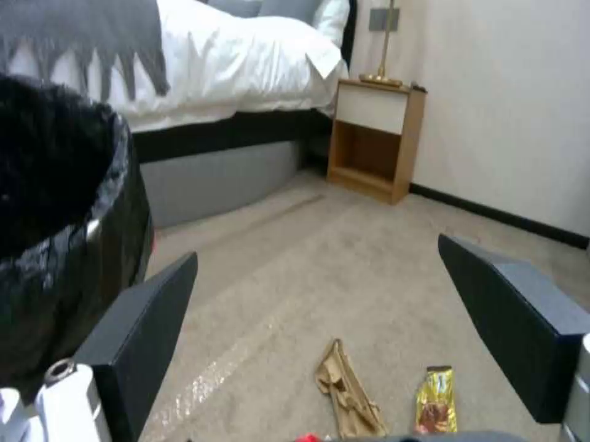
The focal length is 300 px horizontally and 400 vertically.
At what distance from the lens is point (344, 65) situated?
5.987ft

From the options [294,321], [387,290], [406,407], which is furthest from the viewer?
[387,290]

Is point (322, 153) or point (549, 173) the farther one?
point (322, 153)

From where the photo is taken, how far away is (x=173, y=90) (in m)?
0.862

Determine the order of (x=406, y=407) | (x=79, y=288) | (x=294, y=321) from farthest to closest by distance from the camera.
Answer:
(x=294, y=321) → (x=406, y=407) → (x=79, y=288)

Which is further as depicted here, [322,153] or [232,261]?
[322,153]

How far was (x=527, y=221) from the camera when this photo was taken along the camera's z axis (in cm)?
150.8

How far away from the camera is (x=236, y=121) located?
1145mm

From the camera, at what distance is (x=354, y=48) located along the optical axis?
1.875m

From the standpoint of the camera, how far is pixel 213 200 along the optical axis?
1.148m

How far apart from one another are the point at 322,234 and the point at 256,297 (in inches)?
17.57

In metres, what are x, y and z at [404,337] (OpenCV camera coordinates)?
(0.265, 0.219, 0.733)

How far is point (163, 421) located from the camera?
48.1cm

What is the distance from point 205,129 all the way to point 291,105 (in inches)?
18.15

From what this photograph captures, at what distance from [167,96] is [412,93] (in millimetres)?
1115

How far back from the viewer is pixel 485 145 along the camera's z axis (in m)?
1.562

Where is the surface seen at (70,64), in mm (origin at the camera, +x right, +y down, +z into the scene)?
(-488, -250, 652)

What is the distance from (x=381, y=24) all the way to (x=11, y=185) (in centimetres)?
182.8

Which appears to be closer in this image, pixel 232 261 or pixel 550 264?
pixel 232 261

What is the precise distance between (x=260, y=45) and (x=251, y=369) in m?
0.905

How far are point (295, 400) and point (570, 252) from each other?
1.476 m

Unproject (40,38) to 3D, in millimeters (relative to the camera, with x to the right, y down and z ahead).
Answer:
(-513, -271, 605)

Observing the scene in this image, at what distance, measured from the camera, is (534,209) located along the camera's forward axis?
4.869 ft
